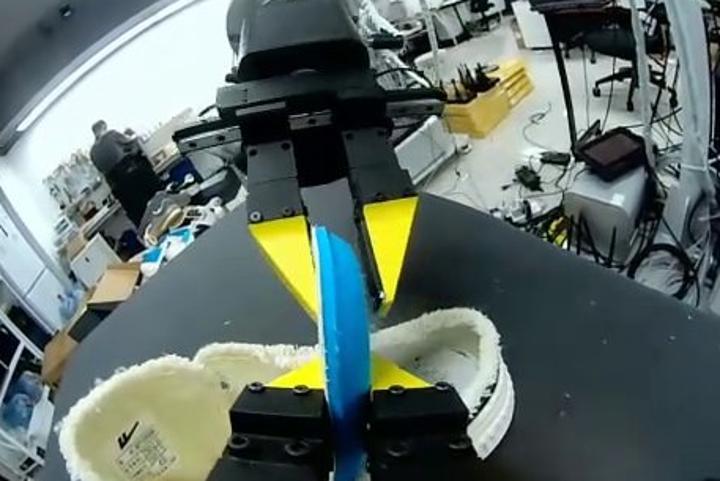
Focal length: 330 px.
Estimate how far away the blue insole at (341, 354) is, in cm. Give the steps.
Actual span: about 1.3 cm
Edge pixels: (322, 356), (370, 352)
Apparent span = sqrt((370 - 322)^2 + (356 - 352)^2) = 48 px
Distance from the camera = focal length * actual span / apparent span = 330 * 1.3 / 48 = 8.9 cm
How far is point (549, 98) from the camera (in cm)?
203.5
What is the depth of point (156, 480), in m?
0.098
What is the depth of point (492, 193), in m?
1.532
